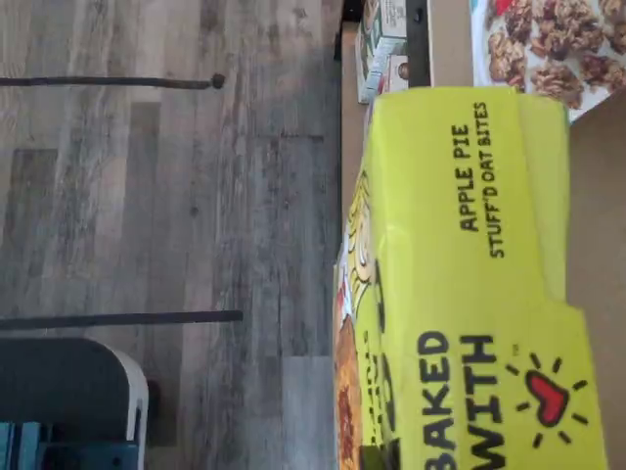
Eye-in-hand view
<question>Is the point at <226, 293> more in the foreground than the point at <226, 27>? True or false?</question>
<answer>true</answer>
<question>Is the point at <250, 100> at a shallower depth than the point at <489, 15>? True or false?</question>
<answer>false</answer>
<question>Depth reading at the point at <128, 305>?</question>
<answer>about 103.1 cm</answer>
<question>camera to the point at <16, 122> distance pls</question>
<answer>about 112.2 cm</answer>
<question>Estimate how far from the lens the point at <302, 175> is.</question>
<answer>about 111.6 cm</answer>
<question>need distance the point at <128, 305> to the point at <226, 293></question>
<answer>about 16.9 cm</answer>
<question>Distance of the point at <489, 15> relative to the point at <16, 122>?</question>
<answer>about 104.0 cm</answer>
